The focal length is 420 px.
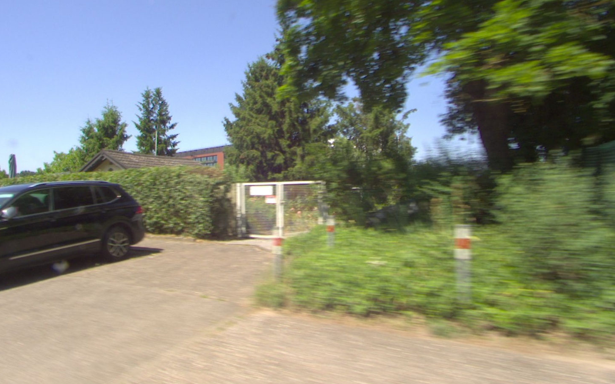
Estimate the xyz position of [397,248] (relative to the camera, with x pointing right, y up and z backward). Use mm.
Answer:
(1225, -746, -5844)

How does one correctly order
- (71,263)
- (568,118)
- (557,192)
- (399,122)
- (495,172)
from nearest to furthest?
(557,192)
(495,172)
(71,263)
(568,118)
(399,122)

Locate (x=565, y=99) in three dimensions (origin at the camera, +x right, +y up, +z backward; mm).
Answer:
(6035, 2079, -10483)

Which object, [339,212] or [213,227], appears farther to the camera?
[213,227]

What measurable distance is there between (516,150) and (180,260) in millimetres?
6676

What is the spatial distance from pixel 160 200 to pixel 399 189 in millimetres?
6602

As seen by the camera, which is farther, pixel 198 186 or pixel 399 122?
pixel 399 122

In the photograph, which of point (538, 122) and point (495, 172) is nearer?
point (495, 172)

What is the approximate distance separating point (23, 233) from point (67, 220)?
0.77 m

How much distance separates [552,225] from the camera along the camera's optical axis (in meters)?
4.22

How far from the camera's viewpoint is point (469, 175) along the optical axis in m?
7.07

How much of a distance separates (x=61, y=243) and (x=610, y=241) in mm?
8082

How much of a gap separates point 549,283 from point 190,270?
5.06 m

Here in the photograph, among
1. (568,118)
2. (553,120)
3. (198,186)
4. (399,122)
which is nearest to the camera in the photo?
(568,118)

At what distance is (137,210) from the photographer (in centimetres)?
881

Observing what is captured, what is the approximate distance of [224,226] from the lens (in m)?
11.3

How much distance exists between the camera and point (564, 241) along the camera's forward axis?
418 cm

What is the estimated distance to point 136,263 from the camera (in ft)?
24.5

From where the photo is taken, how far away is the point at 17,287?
19.7 feet

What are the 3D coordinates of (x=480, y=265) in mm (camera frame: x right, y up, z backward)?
(1879, -775, -4737)

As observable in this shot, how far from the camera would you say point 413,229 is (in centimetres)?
778

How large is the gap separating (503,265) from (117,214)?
6.97m

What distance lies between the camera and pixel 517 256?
4.62 m
